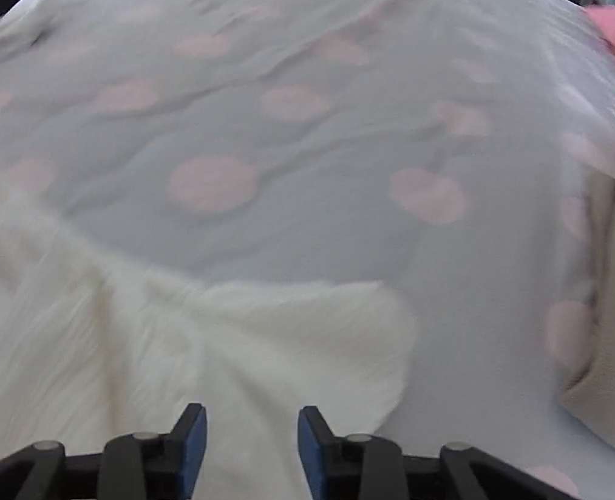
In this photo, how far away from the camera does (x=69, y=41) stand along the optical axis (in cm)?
56.2

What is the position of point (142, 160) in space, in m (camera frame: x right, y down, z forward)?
(-0.147, -0.084, 0.395)

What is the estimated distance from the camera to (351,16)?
660 millimetres

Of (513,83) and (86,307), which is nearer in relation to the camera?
(86,307)

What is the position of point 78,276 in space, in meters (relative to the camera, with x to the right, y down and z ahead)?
(-0.144, 0.014, 0.265)

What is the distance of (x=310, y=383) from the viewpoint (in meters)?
0.253

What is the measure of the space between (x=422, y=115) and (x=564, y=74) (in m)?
0.398

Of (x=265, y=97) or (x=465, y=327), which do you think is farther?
(x=265, y=97)

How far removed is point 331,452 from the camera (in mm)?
97

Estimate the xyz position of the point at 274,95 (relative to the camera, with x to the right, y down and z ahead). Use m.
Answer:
(-0.032, -0.169, 0.480)

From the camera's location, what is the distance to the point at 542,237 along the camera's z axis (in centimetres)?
38.9

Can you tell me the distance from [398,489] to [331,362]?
0.629ft

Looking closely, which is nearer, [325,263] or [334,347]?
[334,347]

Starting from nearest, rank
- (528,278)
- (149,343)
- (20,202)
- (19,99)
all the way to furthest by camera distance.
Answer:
1. (149,343)
2. (20,202)
3. (528,278)
4. (19,99)

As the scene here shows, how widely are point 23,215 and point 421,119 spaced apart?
400mm

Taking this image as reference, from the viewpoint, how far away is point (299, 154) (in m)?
0.418

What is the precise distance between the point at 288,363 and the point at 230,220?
14.3cm

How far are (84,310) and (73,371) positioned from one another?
0.039m

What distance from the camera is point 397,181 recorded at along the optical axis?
0.408 metres

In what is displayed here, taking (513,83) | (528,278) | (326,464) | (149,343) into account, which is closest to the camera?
(326,464)

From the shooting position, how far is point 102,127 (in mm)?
424

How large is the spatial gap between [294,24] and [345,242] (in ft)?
1.375

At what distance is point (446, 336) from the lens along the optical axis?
31.1 cm
